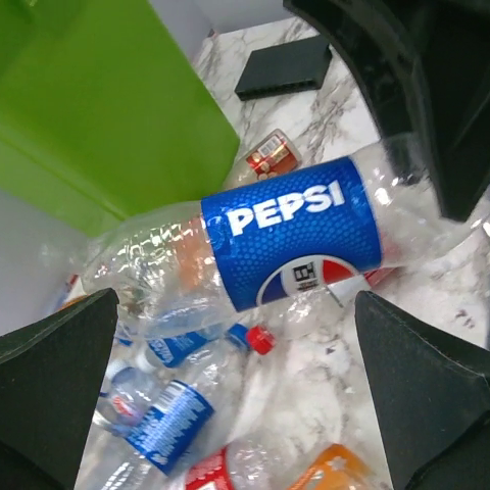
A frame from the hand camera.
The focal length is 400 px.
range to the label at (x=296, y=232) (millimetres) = 182
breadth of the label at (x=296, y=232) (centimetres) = 7
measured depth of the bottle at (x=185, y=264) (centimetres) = 19
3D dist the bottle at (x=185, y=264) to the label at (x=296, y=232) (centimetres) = 5
